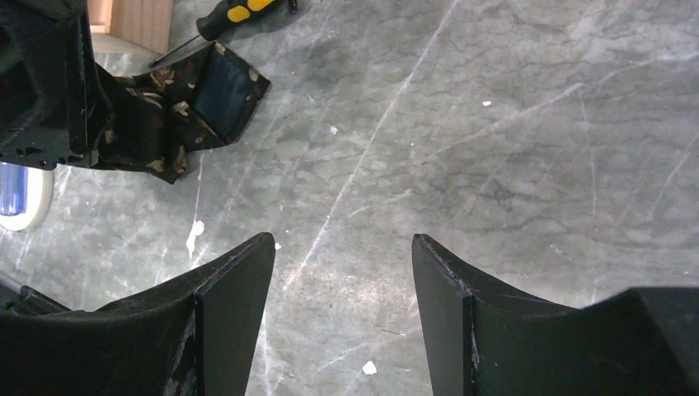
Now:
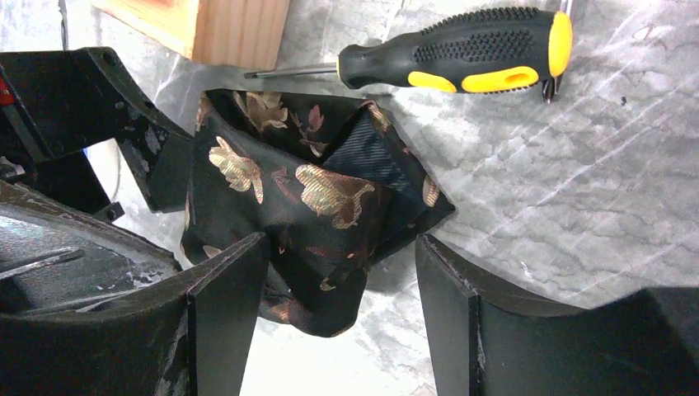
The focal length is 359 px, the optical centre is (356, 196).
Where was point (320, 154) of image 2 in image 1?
[194, 86]
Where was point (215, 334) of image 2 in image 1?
on the gripper
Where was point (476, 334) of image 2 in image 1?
on the gripper
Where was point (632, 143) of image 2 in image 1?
[330, 16]
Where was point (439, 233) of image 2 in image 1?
[268, 102]
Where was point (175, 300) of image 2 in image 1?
on the gripper
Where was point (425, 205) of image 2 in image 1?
[252, 81]
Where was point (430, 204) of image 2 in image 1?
[255, 80]
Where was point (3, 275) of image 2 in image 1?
out of view
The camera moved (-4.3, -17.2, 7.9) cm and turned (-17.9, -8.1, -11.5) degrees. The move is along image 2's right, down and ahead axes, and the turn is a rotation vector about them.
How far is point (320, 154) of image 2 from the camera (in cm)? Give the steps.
In image 1: (194, 86)
Lens distortion: small
Without the rotation = (194, 86) rotated by (17.9, 8.1, 11.5) degrees = (269, -75)
Parallax in y = -75 - 154 = -229 px
Pixels from centre = -75 - 196 = -271 px
Depth = (focal length * move down - pixels from centre * move ahead) / parallax = (359 * (-17.2) - (-271) * 7.9) / (-229) = (-6174.8 - (-2140.9)) / (-229) = -4033.9 / (-229) = 17.6 cm
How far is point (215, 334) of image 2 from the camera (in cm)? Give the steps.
In image 1: it moves with the camera, so can't triangulate
Depth: about 9.3 cm
